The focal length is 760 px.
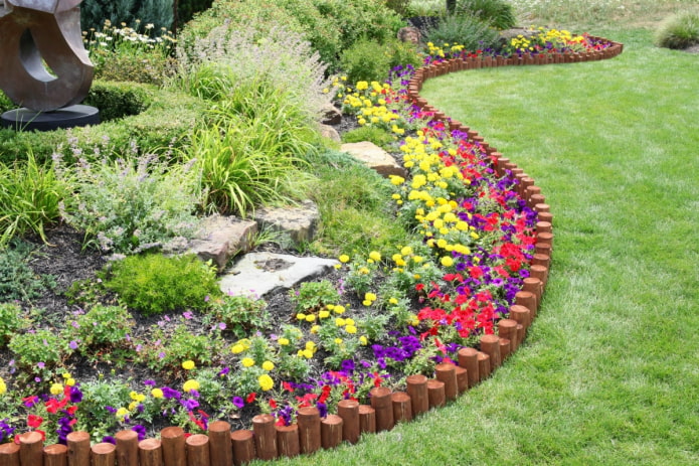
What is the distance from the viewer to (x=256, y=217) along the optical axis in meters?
5.27

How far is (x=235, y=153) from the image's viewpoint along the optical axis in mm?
5734

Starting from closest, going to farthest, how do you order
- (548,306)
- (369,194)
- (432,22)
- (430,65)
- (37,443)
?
(37,443) < (548,306) < (369,194) < (430,65) < (432,22)

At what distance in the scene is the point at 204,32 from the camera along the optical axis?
8.92 meters

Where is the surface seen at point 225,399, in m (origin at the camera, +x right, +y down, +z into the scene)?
(-0.58, 0.78, 3.56)

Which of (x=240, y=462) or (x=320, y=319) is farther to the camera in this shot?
(x=320, y=319)

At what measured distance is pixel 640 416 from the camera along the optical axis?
353 centimetres

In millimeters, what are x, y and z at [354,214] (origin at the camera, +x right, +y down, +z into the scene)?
(36, -130, 5449)

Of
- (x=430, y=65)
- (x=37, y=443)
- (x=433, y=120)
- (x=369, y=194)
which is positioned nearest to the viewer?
(x=37, y=443)

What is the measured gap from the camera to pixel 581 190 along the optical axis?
21.1 ft

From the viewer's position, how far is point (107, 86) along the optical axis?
7.16 meters

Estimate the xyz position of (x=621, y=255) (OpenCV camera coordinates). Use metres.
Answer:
(1.87, 0.15, 5.23)

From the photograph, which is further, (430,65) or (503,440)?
(430,65)

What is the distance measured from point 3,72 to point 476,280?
4342 mm

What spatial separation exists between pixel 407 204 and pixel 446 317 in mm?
1639

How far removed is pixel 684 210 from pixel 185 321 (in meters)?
4.00

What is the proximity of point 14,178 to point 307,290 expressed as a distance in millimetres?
2109

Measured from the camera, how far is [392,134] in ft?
25.8

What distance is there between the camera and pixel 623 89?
33.5ft

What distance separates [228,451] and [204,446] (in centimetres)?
11

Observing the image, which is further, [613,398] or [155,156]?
[155,156]

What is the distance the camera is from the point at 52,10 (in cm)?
594

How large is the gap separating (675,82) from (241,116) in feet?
22.3
